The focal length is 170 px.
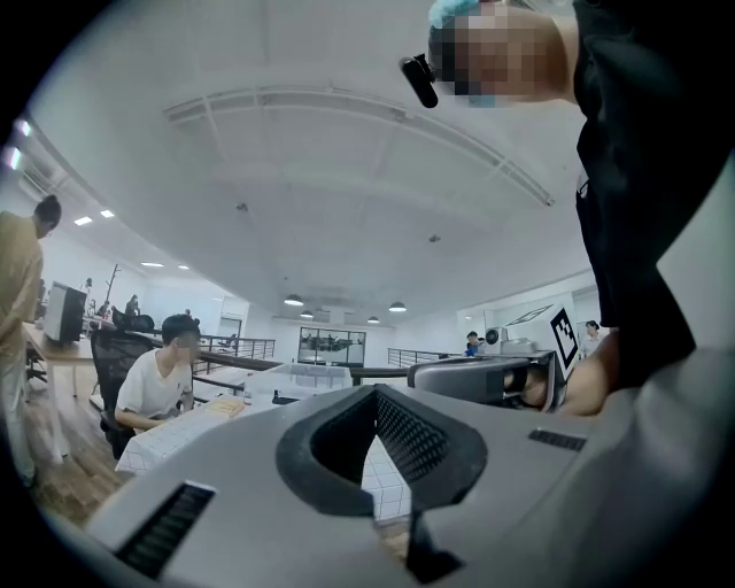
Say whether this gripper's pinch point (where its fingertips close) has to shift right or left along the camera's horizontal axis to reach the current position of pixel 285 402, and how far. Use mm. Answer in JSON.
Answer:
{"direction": "left", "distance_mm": 321}

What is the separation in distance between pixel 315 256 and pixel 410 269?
2.854 metres

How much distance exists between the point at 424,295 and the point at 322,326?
4.899 m

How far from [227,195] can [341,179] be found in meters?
2.157

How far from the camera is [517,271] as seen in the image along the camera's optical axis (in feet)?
8.886

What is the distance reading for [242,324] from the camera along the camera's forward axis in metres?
5.167

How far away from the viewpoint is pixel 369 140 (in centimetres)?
177.3

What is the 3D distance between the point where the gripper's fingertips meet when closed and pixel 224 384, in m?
1.590

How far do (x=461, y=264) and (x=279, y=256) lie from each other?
194.84 inches

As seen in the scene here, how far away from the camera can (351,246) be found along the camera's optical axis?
426.0cm

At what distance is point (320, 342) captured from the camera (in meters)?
7.923

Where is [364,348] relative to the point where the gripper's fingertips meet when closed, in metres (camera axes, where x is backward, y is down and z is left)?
(-8.154, 2.515, 0.274)

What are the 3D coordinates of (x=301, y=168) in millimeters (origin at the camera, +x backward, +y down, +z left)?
(-2160, -1920, 1028)

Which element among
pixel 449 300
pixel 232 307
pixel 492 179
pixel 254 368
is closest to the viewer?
pixel 254 368

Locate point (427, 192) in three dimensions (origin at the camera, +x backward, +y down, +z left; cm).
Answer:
(-256.6, -173.1, -96.0)

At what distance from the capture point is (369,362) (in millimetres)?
8205

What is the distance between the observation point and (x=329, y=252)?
4.561 metres

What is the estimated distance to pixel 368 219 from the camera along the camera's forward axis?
331.7cm

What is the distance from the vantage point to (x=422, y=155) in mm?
1928

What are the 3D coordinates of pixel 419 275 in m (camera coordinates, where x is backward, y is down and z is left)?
(-5.477, -0.681, -1.606)

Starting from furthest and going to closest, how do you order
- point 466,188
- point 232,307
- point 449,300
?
1. point 232,307
2. point 449,300
3. point 466,188

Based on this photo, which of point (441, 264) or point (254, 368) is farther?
point (441, 264)

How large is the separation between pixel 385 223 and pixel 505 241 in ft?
8.239

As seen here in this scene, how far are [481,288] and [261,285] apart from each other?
6255mm

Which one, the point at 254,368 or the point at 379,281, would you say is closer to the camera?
the point at 254,368

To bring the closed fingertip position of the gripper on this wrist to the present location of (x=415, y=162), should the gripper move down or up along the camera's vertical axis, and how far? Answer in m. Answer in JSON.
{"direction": "up", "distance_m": 1.936}

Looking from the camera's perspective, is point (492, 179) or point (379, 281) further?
point (379, 281)
